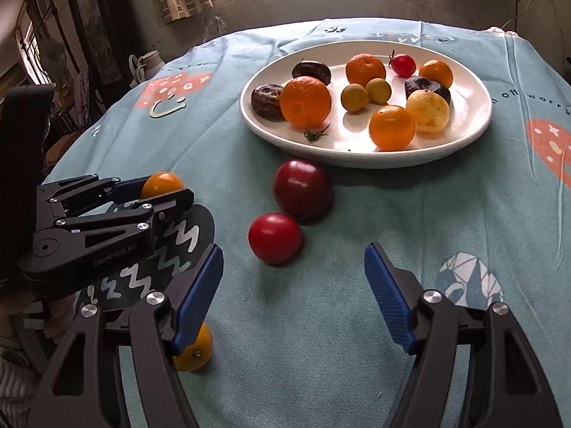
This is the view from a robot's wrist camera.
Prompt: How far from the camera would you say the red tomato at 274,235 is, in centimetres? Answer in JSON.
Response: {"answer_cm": 14.1}

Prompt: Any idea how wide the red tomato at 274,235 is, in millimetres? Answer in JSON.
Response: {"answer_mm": 30}

